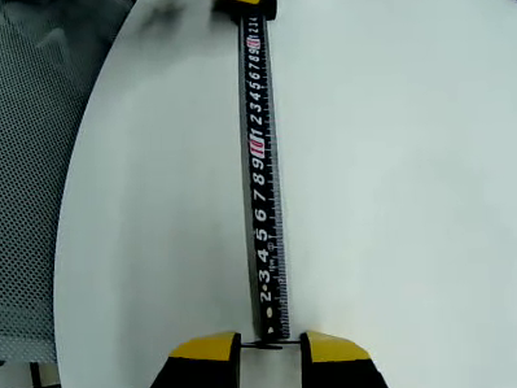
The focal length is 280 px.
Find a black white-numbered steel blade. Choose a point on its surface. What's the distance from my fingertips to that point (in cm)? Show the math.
Where the fingertips would meet: at (270, 329), depth ≈ 12.5 cm
Black white-numbered steel blade: at (264, 222), depth ≈ 14.4 cm
Forward = object depth - fingertip depth = 14.4 - 12.5 = 1.9 cm
Right of the fingertips ≈ -0.2 cm
Down from the fingertips ≈ -5.2 cm
Total distance = √(forward² + right² + down²) = √(1.9² + (-0.2)² + (-5.2)²) = 5.5 cm
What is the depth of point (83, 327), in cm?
14.3
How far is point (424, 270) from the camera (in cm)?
12.5
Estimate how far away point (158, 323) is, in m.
0.14
